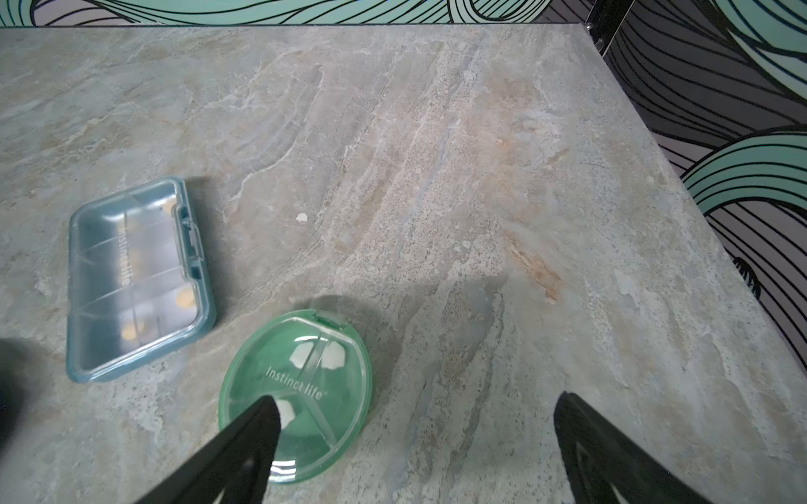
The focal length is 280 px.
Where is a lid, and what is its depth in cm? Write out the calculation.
Position in the image: (304, 361)
Edge pixels: (249, 338), (349, 444)
Apparent size = sqrt((349 - 249)**2 + (444 - 338)**2) = 146 px
Physical size ~ 7.5 cm
Depth = focal length * physical size / apparent size = 280 * 7.5 / 146 = 14.4 cm
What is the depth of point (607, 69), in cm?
33.8
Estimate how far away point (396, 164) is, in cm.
24.3
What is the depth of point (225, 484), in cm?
7.1
